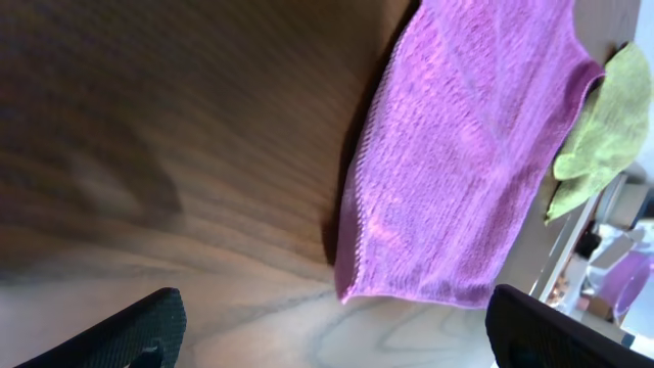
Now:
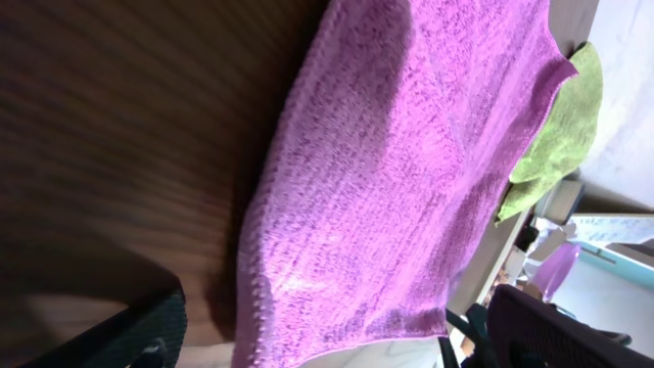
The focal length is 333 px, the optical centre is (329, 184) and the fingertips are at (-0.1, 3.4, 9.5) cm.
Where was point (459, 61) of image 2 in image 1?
[486, 70]
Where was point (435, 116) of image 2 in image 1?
[469, 111]
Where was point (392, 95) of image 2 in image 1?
[436, 97]
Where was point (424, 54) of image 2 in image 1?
[457, 67]
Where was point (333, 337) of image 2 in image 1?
[396, 285]
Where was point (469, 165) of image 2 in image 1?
[506, 155]
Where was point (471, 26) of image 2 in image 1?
[494, 44]
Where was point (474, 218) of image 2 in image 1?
[515, 204]
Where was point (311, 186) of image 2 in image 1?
[383, 157]
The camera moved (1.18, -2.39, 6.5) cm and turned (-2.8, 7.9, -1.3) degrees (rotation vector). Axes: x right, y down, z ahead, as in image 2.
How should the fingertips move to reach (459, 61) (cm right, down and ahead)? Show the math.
Same point in image 1: (486, 70)
Lens distortion: small, but the point shifts too little to triangulate reliably
Estimated depth ~ 17.7 cm
Right of the camera = (x - centre x) * depth / focal length = (459 - 329) * 17.7 / 333 = 6.9 cm
Down from the camera = (y - centre y) * depth / focal length = (61 - 184) * 17.7 / 333 = -6.5 cm
From the fingertips = (right, down, depth) - fingertips = (6.9, -6.5, 17.7) - (-0.1, 3.4, 9.5) = (7.0, -9.9, 8.2) cm
If I closed now, would that point be between the fingertips? no
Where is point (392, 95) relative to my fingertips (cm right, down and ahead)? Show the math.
Same point in image 1: (436, 97)
Lens distortion: small, but the point shifts too little to triangulate reliably
Estimated depth ~ 13.4 cm
Right of the camera = (x - centre x) * depth / focal length = (392 - 329) * 13.4 / 333 = 2.5 cm
Down from the camera = (y - centre y) * depth / focal length = (95 - 184) * 13.4 / 333 = -3.6 cm
From the fingertips = (right, down, depth) - fingertips = (2.5, -3.6, 13.4) - (-0.1, 3.4, 9.5) = (2.6, -7.0, 3.9) cm
If I closed now, would that point be between the fingertips? no
